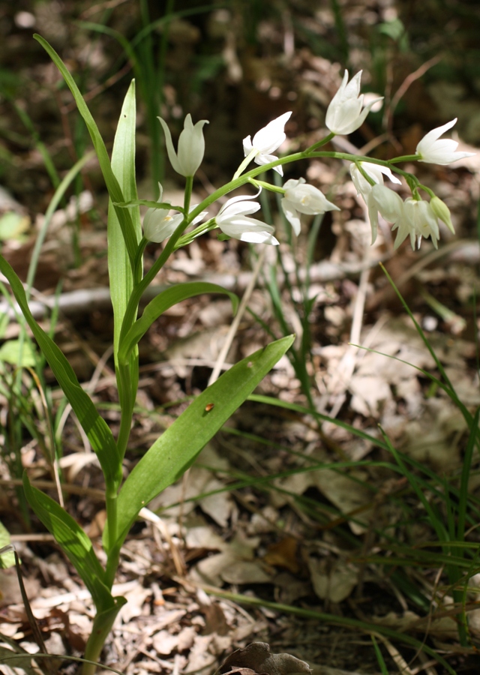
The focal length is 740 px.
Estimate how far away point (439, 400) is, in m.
0.480
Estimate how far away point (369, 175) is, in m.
0.284
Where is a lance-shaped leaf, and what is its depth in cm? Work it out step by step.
Position in the image: (117, 238)
Edges: (124, 409), (133, 80)
Size in the image = √((133 − 124)² + (409 − 80)²) = 329 px
Physical size ≈ 14.2 cm
Depth = focal length × physical size / size in the image = 740 × 14.2 / 329 = 31.9 cm
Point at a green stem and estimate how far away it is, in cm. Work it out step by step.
Position in the image: (112, 519)
Edges: (110, 588), (112, 485)
Size in the image = √((112 − 110)² + (588 − 485)²) = 103 px
Physical size ≈ 4.5 cm
Depth = focal length × physical size / size in the image = 740 × 4.5 / 103 = 32.3 cm
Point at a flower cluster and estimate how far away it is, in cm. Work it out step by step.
Position in the image: (307, 194)
Edges: (161, 187), (469, 156)
Size in the image = √((469 − 161)² + (187 − 156)²) = 310 px
Physical size ≈ 11.8 cm
Depth = focal length × physical size / size in the image = 740 × 11.8 / 310 = 28.2 cm
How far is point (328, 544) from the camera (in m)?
0.410
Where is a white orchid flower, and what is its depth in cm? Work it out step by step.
Position in the image: (378, 194)
Edges: (367, 162), (374, 242)
Size in the image = √((374 − 367)² + (242 − 162)²) = 80 px
Physical size ≈ 3.1 cm
Depth = focal length × physical size / size in the image = 740 × 3.1 / 80 = 28.7 cm
